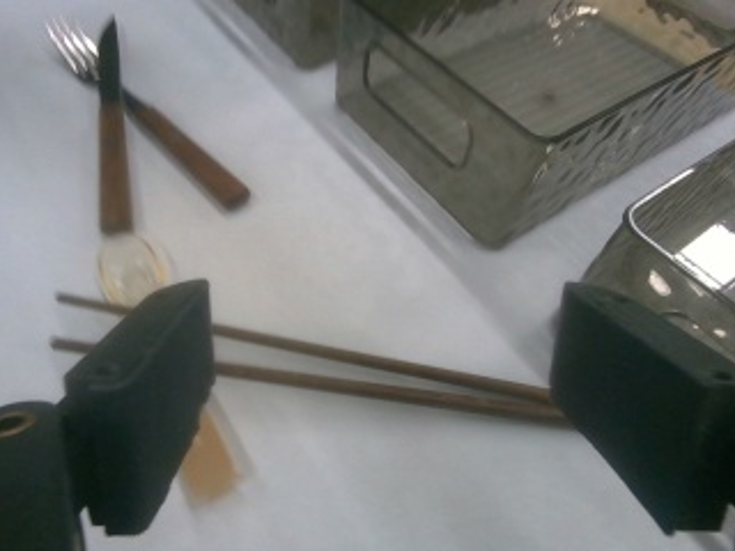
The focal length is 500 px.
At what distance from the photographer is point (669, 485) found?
0.07 metres

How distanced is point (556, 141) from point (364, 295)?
4.30 inches

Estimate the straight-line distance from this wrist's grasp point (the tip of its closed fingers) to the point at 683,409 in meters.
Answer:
0.06

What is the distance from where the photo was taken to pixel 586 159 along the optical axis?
9.82 inches

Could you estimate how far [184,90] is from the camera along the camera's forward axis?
32.3cm

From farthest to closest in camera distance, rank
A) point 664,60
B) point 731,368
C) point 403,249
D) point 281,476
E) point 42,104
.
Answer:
1. point 664,60
2. point 42,104
3. point 403,249
4. point 281,476
5. point 731,368

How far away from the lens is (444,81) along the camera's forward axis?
232mm

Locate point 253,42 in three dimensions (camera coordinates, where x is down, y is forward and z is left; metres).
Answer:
(-0.171, 0.360, 0.084)

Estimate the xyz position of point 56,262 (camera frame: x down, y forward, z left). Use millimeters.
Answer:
(-6, 240, 156)

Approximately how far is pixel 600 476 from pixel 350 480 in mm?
103

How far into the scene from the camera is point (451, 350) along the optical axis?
0.772ft

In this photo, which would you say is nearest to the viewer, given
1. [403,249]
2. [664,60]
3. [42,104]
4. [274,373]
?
[274,373]

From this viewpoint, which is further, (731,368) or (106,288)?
(106,288)

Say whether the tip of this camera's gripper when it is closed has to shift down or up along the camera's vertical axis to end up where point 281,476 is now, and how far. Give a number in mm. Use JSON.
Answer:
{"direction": "down", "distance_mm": 73}

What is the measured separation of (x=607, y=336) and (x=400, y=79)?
22.0 cm

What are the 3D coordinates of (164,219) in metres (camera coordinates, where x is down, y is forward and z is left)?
(-0.030, 0.262, 0.109)

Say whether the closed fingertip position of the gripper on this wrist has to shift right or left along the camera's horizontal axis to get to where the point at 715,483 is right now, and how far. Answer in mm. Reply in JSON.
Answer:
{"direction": "right", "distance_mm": 44}

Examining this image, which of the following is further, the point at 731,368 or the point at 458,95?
the point at 458,95

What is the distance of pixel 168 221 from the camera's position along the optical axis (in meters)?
0.26

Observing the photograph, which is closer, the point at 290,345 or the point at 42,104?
the point at 290,345

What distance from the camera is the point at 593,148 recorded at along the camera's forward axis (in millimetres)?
242

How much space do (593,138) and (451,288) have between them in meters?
0.09

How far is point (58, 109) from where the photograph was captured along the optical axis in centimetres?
30.2

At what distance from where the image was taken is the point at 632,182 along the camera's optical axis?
31.1 cm

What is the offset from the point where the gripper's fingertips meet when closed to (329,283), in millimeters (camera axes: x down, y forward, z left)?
(-3, 136, 21)

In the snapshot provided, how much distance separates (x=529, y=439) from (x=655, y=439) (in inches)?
5.91
